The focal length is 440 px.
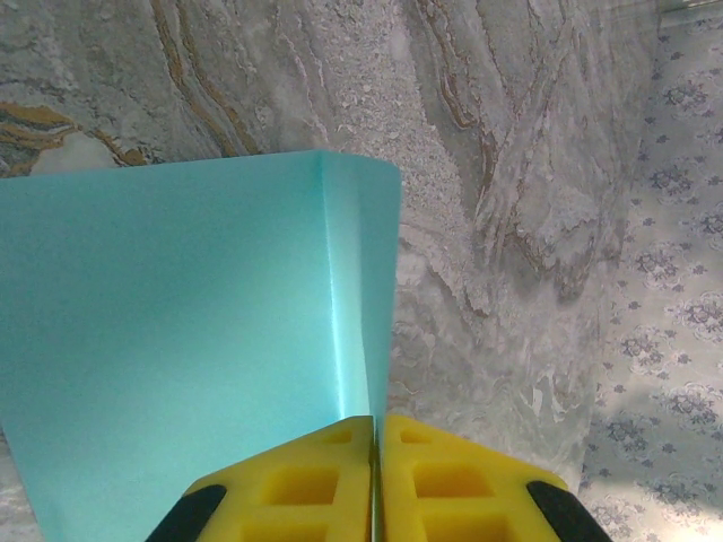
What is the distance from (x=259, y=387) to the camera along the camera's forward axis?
140mm

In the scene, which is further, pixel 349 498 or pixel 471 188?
pixel 471 188

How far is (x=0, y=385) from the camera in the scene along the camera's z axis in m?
0.092

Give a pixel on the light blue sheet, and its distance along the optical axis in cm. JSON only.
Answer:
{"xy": [192, 328], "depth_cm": 12.1}

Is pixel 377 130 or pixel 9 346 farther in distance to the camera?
pixel 377 130

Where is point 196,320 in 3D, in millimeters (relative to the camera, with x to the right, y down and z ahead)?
(-47, 13, 121)

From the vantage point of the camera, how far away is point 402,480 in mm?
64

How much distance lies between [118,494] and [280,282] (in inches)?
2.78

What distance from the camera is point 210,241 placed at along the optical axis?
0.121 metres

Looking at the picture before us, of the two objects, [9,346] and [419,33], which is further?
[419,33]

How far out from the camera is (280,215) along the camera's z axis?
0.136 m

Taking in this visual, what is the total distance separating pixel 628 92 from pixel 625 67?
0.031m

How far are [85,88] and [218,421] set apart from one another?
9.4 centimetres

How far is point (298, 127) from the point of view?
14.2 centimetres

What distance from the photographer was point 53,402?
9.9 cm

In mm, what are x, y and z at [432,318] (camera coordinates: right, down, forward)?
(32, 24, 221)

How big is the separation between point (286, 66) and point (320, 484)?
11.8 centimetres

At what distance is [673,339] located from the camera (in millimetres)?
557
